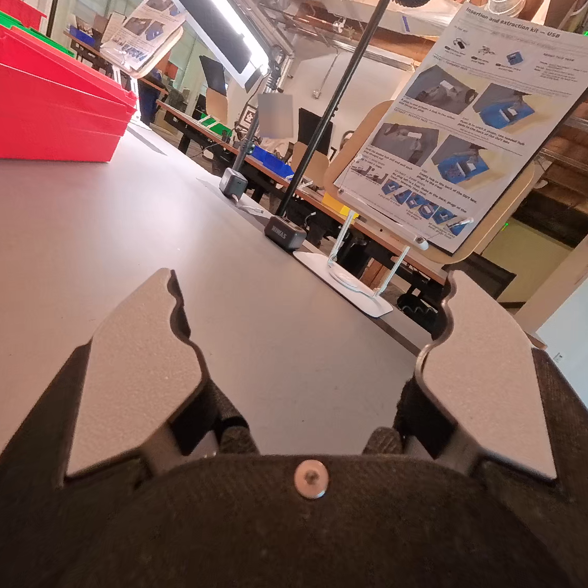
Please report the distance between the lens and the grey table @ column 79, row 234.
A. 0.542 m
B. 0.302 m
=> B.
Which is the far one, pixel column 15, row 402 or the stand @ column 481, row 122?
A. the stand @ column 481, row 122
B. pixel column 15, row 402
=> A.
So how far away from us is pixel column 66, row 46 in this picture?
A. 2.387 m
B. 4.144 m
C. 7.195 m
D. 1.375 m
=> B.
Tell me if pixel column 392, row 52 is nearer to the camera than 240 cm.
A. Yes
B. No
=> B.
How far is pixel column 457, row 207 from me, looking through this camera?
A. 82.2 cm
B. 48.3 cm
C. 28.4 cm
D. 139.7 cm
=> B.
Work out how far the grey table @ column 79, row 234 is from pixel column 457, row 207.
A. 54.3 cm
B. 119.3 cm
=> A.
